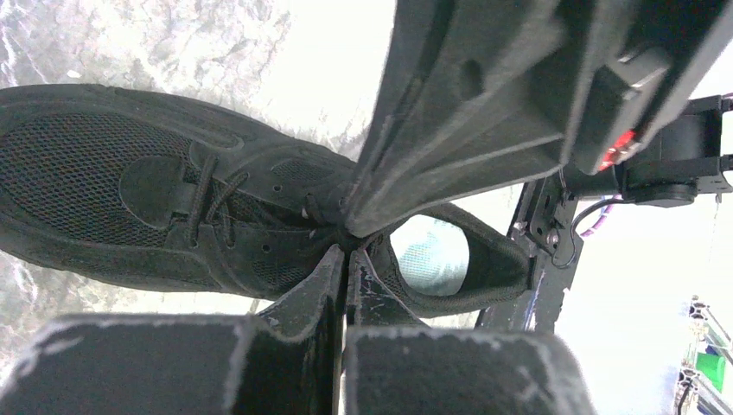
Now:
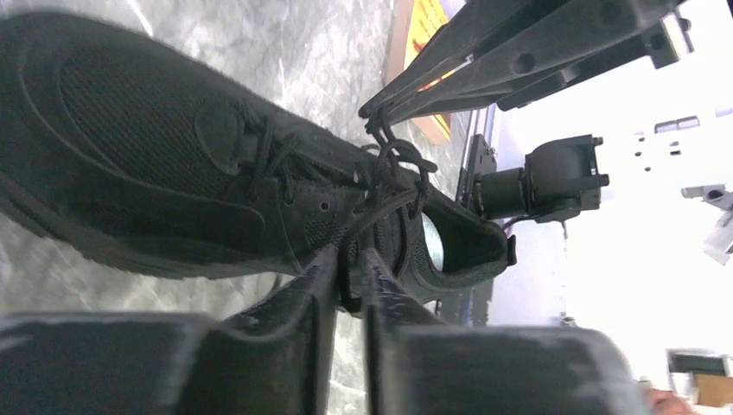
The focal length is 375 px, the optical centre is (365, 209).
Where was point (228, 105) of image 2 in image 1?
[163, 154]
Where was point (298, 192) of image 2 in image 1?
[238, 235]
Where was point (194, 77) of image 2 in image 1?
[128, 130]
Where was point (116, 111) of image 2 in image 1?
[45, 181]
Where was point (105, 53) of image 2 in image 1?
[36, 125]
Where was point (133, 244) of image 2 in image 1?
[105, 276]
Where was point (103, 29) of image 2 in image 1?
[38, 99]
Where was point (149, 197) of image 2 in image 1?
[93, 249]
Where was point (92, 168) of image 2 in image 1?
[36, 231]
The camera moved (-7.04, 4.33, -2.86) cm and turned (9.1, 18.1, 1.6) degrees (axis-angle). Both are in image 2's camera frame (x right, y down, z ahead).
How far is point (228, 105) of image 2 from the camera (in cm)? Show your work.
Match in image 1: (163, 154)
Lens distortion: small
Corrected for the turn = (163, 154) rotated by (-9.1, -18.1, -1.6) degrees = (-26, 217)
Disparity in x = -26 - 228 = -254 px
Pixels from centre = -26 - 365 = -391 px
Depth = (focal length * move right - pixels from centre * move ahead) / disparity = (375 * (-7.04) - (-391) * (-2.86)) / (-254) = (-2640 - 1118.26) / (-254) = -3758.26 / (-254) = 14.8 cm
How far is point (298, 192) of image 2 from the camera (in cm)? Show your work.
Match in image 1: (238, 235)
Lens distortion: small
Corrected for the turn = (238, 235) rotated by (-9.1, -18.1, -1.6) degrees = (80, 314)
Disparity in x = 80 - 298 = -218 px
Pixels from centre = 80 - 365 = -285 px
Depth = (focal length * move right - pixels from centre * move ahead) / disparity = (375 * (-7.04) - (-285) * (-2.86)) / (-218) = (-2640 - 815.1) / (-218) = -3455.1 / (-218) = 15.8 cm
